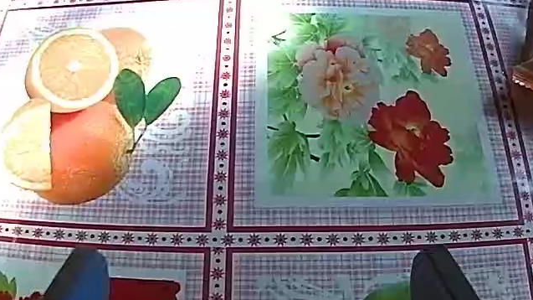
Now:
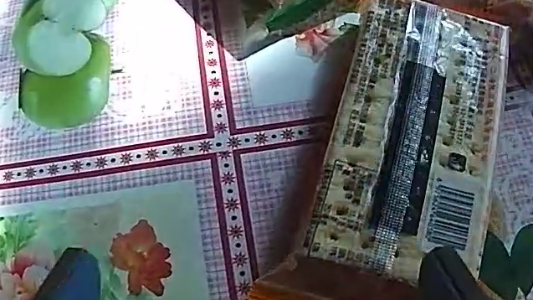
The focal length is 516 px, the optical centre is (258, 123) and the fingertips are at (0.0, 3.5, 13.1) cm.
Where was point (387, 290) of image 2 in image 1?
out of view
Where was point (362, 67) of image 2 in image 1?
out of view
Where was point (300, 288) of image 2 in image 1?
out of view
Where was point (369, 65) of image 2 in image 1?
out of view
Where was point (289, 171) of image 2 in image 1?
[516, 20]
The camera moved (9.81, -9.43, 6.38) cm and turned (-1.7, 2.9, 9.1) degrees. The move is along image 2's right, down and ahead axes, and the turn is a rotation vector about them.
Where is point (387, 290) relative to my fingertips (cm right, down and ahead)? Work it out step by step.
In image 1: out of view, so can't triangulate
Estimated depth ≈ 13.9 cm
Right of the camera ≈ 3.7 cm
Down from the camera ≈ 4.8 cm
Offset = (right, down, depth) − fingertips = (3.7, 4.8, 13.9) − (0.0, 3.5, 13.1) = (3.7, 1.3, 0.8) cm
Between the fingers? maybe
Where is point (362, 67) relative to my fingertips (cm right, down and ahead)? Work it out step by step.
In image 1: out of view, so can't triangulate
Estimated depth ≈ 16.9 cm
Right of the camera = (x − centre x) × depth ÷ focal length = (362 − 258) × 16.9 ÷ 516 = 3.4 cm
Down from the camera = (y − centre y) × depth ÷ focal length = (67 − 123) × 16.9 ÷ 516 = -1.8 cm
Offset = (right, down, depth) − fingertips = (3.4, -1.8, 16.9) − (0.0, 3.5, 13.1) = (3.4, -5.3, 3.8) cm
Between the fingers? no
